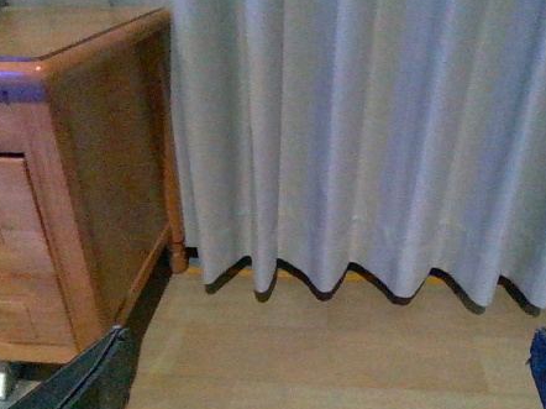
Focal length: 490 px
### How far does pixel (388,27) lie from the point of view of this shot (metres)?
0.726 m

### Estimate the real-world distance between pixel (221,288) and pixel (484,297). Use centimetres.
50.2 cm

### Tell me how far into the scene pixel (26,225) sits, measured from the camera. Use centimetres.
54.6 cm

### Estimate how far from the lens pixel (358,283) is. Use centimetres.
99.3 cm

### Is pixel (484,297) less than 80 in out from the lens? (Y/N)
Y

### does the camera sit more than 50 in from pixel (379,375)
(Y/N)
N

